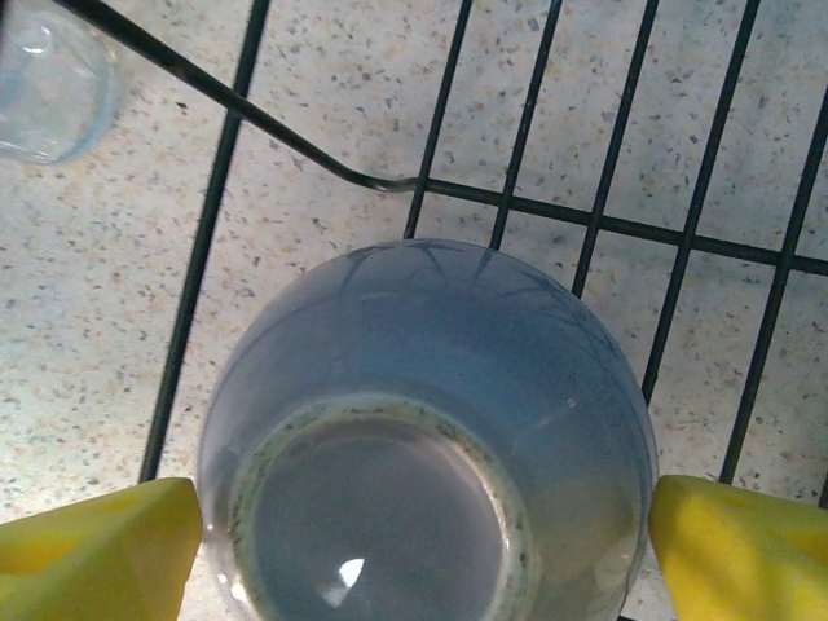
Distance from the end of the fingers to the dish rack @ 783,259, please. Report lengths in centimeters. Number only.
13.9
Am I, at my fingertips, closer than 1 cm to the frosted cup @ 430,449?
No
